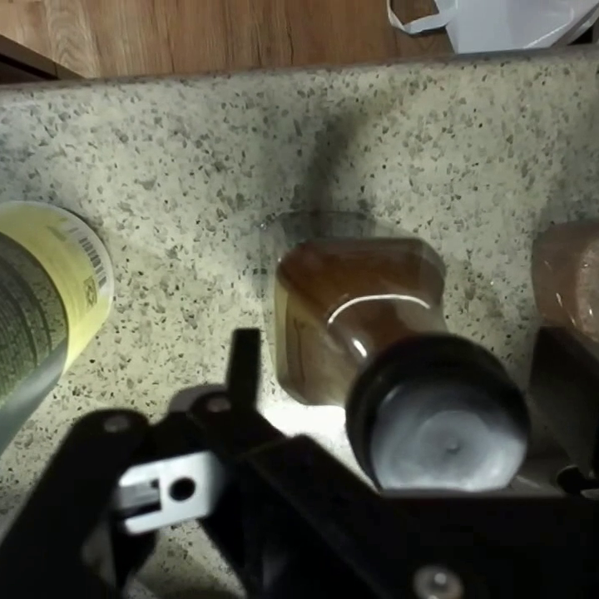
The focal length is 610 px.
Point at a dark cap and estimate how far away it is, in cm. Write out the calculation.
Location: (437, 408)
Edge pixels: (346, 409), (527, 415)
Apparent size = √((527 − 346)² + (415 − 409)²) = 181 px
Actual size ≈ 4.2 cm
Depth = focal length × actual size ÷ apparent size = 610 × 4.2 ÷ 181 = 14.2 cm
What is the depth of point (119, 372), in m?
0.35
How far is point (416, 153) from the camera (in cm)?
33.5
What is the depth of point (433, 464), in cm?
13.8
